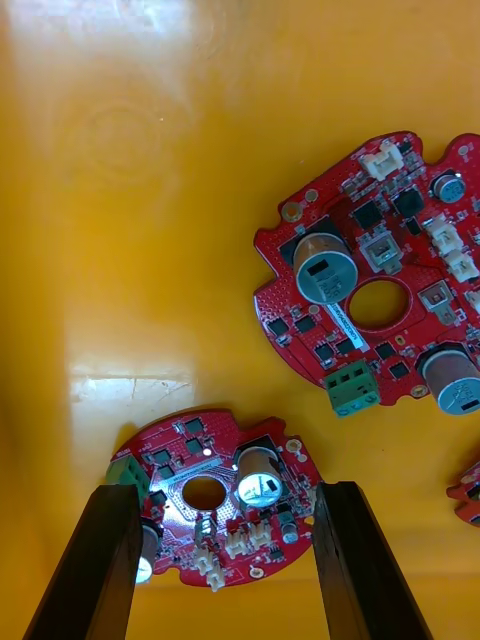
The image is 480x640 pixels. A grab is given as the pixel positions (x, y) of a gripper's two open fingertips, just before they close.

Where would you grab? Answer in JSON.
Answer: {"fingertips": [[257, 277], [387, 237]]}

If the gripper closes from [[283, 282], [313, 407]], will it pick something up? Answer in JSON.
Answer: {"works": false, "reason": "slips"}

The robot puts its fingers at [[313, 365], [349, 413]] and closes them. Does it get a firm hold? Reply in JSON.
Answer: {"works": true}

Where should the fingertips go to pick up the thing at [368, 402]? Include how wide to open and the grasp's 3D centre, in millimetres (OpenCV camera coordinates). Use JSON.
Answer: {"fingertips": [[326, 339], [371, 419]], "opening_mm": 43, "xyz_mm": [42, 25, 139]}

